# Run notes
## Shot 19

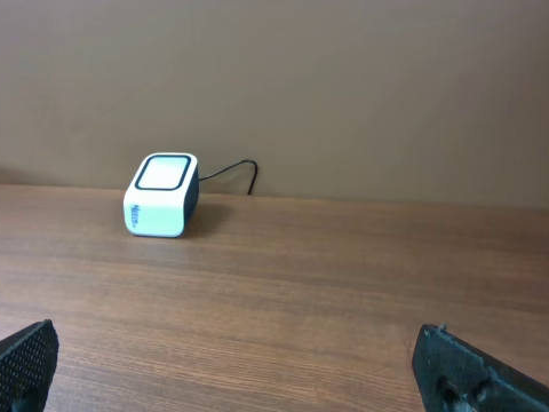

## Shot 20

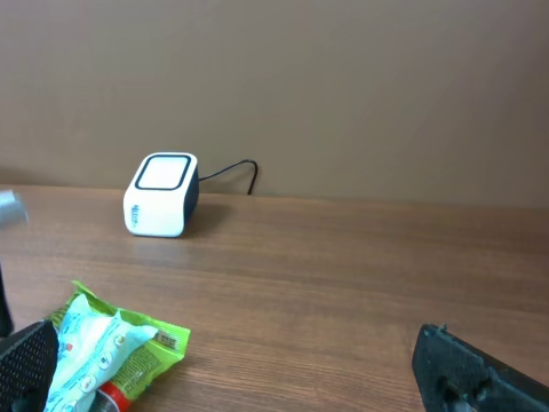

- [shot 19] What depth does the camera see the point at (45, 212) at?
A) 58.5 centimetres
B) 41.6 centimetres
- A
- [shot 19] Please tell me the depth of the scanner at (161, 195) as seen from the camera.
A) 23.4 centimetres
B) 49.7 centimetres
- B
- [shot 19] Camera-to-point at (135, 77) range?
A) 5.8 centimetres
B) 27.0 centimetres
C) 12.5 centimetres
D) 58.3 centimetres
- D
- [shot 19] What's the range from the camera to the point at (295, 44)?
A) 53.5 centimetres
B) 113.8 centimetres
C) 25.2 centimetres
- A
